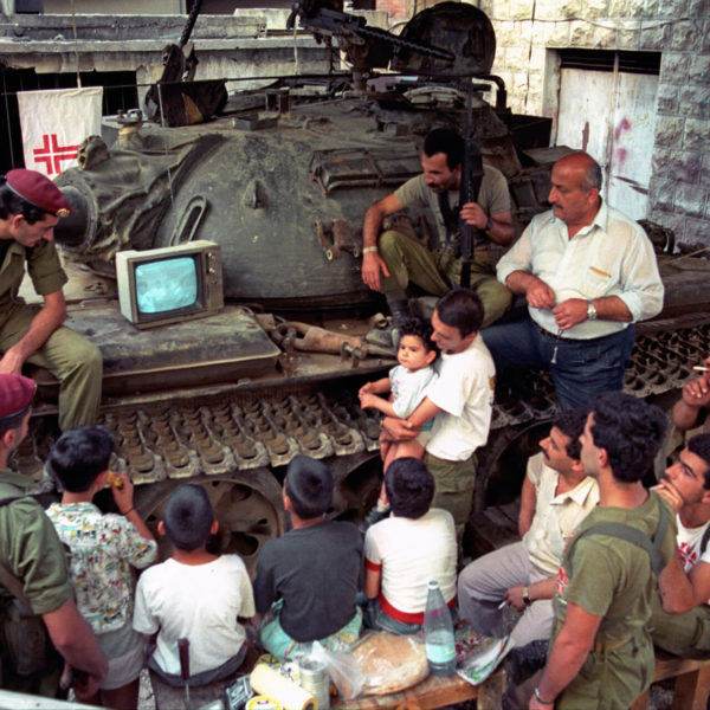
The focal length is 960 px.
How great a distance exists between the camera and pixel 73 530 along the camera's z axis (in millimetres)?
3902

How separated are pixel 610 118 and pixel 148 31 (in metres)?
7.41

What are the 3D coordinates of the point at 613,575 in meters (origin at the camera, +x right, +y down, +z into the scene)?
(0.91, 0.78, 3.38)

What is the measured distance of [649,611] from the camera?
3656 millimetres

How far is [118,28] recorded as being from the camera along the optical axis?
15047 mm

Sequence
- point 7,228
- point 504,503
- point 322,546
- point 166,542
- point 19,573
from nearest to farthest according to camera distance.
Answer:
point 19,573 → point 322,546 → point 7,228 → point 166,542 → point 504,503

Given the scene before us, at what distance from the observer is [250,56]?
634 inches

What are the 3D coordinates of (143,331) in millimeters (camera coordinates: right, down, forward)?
(-1207, -132, 5473)

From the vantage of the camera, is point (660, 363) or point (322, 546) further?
point (660, 363)

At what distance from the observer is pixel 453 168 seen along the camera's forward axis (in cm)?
579

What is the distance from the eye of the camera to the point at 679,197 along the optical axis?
11.8 metres

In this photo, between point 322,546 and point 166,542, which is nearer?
point 322,546

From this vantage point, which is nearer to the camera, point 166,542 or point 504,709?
point 504,709

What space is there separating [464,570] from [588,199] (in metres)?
2.15

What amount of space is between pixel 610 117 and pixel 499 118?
249 inches

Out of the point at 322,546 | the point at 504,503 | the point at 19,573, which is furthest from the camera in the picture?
the point at 504,503

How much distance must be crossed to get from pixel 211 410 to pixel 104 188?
1578mm

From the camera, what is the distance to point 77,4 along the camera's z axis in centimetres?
1709

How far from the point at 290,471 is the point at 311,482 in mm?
127

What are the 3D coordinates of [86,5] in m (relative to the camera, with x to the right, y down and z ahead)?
(-4.78, -6.23, 17.06)

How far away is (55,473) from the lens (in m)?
4.02

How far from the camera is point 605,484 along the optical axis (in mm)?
3566

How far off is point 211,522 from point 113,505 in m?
1.79
